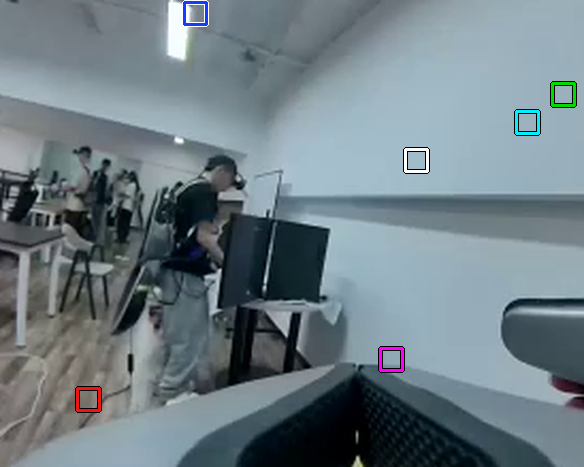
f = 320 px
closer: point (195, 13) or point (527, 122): Point (527, 122).
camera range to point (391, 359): 5.6ft.
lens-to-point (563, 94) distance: 2.6ft.
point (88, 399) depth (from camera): 5.6ft.
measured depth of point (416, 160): 5.0ft.
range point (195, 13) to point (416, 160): 10.9ft.
